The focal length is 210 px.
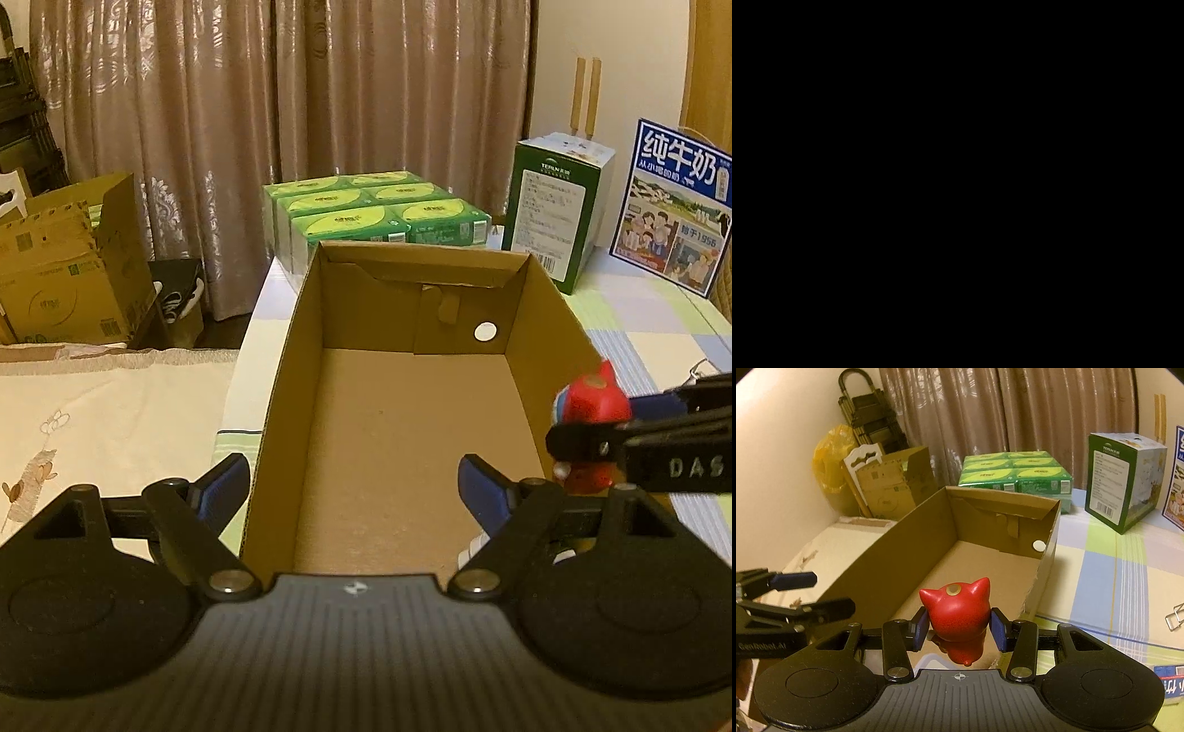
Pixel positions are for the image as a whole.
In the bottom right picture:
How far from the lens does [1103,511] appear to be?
1.302 ft

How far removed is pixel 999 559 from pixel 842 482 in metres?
1.301

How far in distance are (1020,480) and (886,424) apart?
1.657 metres

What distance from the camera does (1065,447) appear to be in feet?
3.584

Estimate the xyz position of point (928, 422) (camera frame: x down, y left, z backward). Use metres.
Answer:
(-1.117, 0.249, -1.403)

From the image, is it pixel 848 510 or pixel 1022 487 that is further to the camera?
pixel 848 510

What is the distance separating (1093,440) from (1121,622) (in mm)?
365

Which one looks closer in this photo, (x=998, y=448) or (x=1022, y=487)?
(x=1022, y=487)

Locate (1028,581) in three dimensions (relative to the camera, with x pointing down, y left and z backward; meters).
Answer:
(0.033, -0.119, -0.341)

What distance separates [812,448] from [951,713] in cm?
167.9

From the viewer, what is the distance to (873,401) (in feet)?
4.254

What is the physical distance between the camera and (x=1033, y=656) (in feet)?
0.214

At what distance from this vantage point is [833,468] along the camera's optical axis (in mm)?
1100

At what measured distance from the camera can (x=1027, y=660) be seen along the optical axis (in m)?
0.063

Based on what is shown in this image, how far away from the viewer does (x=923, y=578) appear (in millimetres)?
385

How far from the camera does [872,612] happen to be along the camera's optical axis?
0.294 m

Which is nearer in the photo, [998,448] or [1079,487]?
[1079,487]
